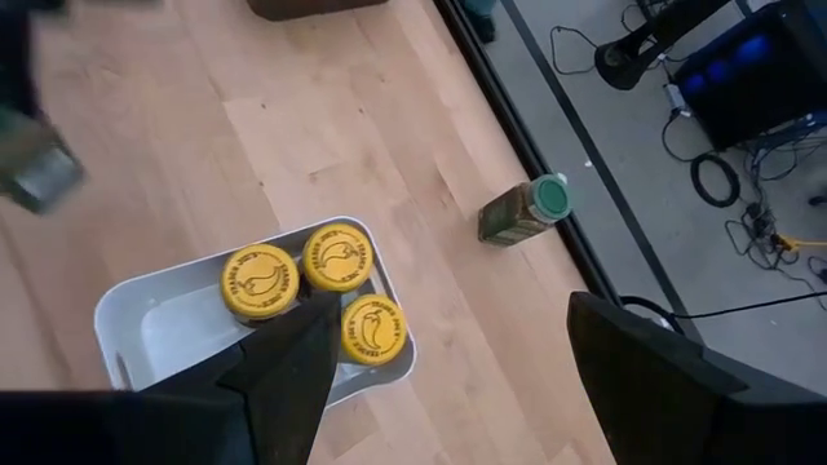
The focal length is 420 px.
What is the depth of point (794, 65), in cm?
165.9
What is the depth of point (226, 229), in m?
0.38
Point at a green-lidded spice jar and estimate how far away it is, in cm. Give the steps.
Position in the image: (523, 212)
Endpoints: (513, 188), (533, 235)
Span in pixels = sqrt((533 - 513)^2 + (235 - 188)^2) = 51 px
Actual span ≈ 5.3 cm
Depth = focal length * actual span / span in pixels = 420 * 5.3 / 51 = 43.6 cm
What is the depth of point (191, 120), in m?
0.40
